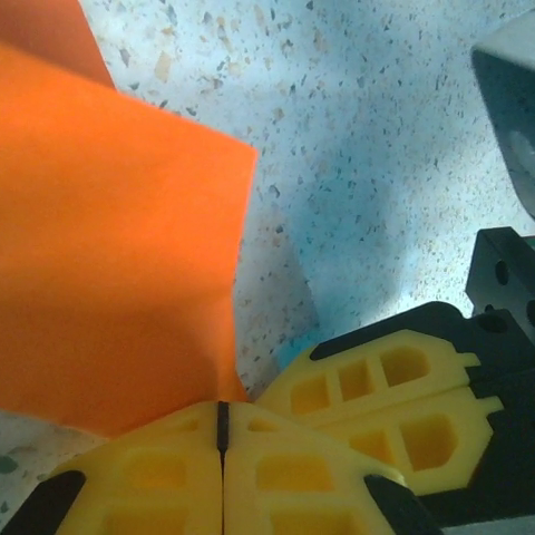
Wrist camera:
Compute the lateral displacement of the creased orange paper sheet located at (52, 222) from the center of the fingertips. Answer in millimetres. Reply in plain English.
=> The sideways correction needed to align the end effector with the creased orange paper sheet located at (52, 222) is 26 mm left.
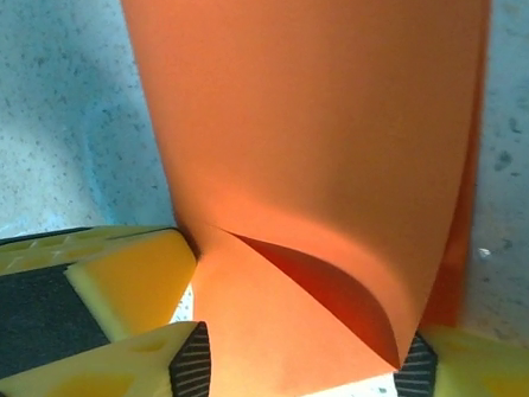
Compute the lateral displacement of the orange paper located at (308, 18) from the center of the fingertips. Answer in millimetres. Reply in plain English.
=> The sideways correction needed to align the end effector with the orange paper is 1 mm right.
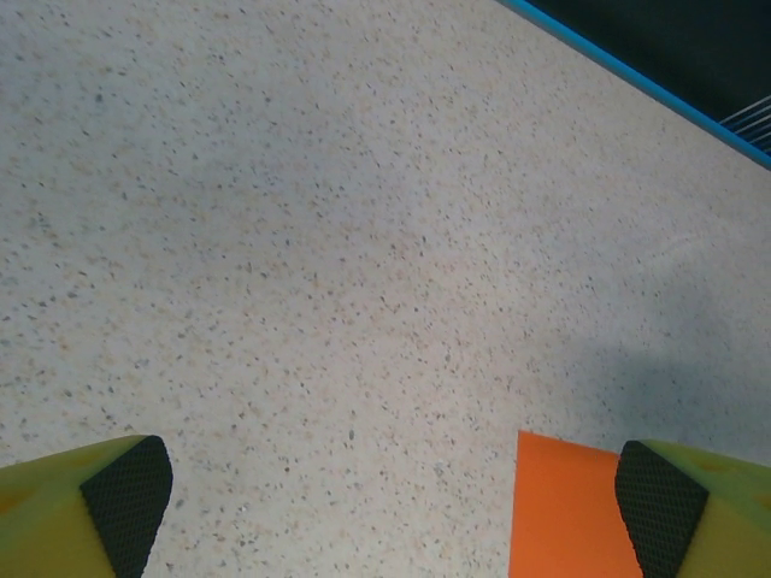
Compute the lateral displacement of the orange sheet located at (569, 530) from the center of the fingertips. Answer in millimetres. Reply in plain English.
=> The sideways correction needed to align the end effector with the orange sheet is 126 mm right.
